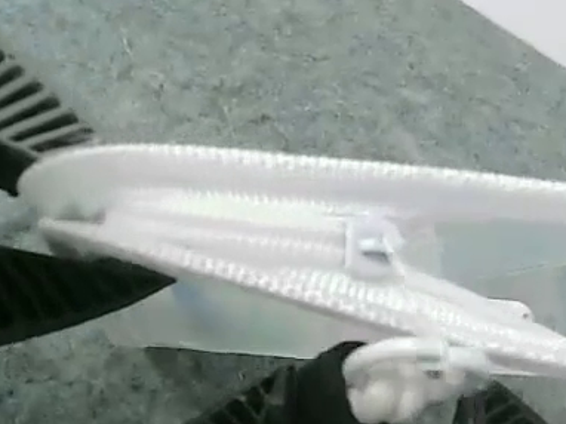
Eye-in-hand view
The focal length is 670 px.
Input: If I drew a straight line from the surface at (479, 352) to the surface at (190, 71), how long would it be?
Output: 361 millimeters
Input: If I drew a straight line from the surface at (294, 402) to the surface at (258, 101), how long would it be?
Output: 329 millimeters
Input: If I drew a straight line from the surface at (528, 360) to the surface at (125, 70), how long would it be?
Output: 363 millimeters
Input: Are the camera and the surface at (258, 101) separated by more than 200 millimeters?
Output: yes
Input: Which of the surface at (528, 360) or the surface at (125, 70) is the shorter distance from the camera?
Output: the surface at (528, 360)
